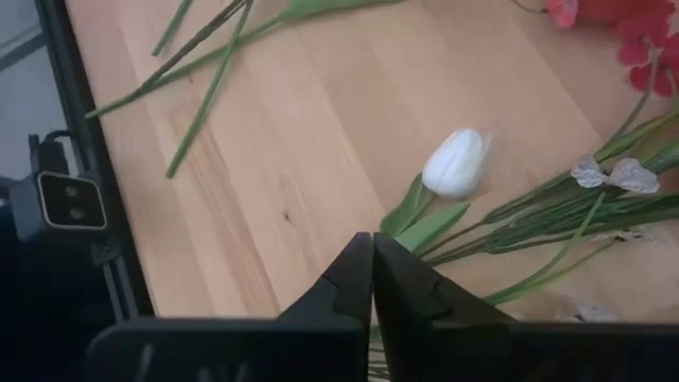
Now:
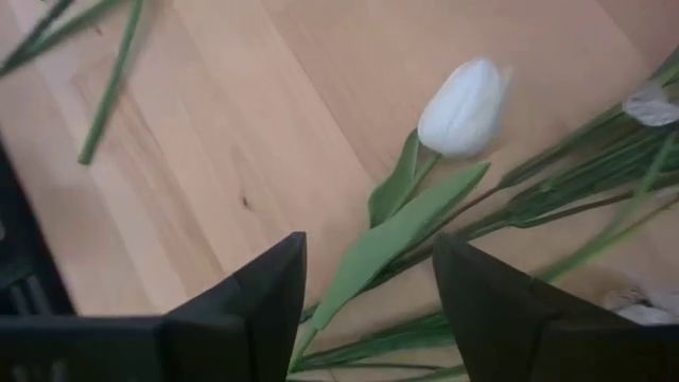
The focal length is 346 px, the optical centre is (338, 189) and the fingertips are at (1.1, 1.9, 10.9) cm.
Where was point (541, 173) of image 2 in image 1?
[514, 215]
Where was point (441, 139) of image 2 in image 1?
[437, 184]
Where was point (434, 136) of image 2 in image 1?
[431, 181]
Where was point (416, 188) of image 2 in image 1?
[417, 217]
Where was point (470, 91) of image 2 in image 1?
[458, 153]
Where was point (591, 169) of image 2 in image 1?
[544, 215]
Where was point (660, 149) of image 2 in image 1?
[593, 204]
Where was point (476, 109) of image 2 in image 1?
[462, 165]
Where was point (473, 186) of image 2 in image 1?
[456, 220]
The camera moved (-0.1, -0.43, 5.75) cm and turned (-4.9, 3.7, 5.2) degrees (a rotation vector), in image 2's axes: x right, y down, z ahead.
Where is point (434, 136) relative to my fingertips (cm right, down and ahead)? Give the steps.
Same point in image 1: (431, 181)
Lens distortion: small
Corrected for the turn = (431, 181) rotated by (4.9, -3.7, -5.2) degrees = (406, 144)
Parallax in x = 406 - 434 = -28 px
Pixels from centre = 406 - 338 = 68 px
Depth = (focal length × move right - pixels from centre × move ahead) / parallax = (346 × (-0.1) - 68 × 5.75) / (-28) = (-34.6 - 391) / (-28) = -425.6 / (-28) = 15.2 cm
Right of the camera = (x - centre x) × depth / focal length = (434 - 338) × 15.2 / 346 = 4.2 cm
Down from the camera = (y - centre y) × depth / focal length = (136 - 189) × 15.2 / 346 = -2.3 cm
From the fingertips = (right, down, depth) - fingertips = (4.2, -2.3, 15.2) - (1.1, 1.9, 10.9) = (3.1, -4.2, 4.3) cm
Between the fingers? no
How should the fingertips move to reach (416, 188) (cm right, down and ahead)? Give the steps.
Same point in image 1: (417, 217)
Lens distortion: small
Corrected for the turn = (417, 217) rotated by (4.9, -3.7, -5.2) degrees = (394, 181)
Parallax in x = 394 - 416 = -22 px
Pixels from centre = 394 - 338 = 56 px
Depth = (focal length × move right - pixels from centre × move ahead) / parallax = (346 × (-0.1) - 56 × 5.75) / (-22) = (-34.6 - 322) / (-22) = -356.6 / (-22) = 16.2 cm
Right of the camera = (x - centre x) × depth / focal length = (416 - 338) × 16.2 / 346 = 3.7 cm
Down from the camera = (y - centre y) × depth / focal length = (188 - 189) × 16.2 / 346 = 0.0 cm
From the fingertips = (right, down, depth) - fingertips = (3.7, 0.0, 16.2) - (1.1, 1.9, 10.9) = (2.6, -1.9, 5.3) cm
Between the fingers? no
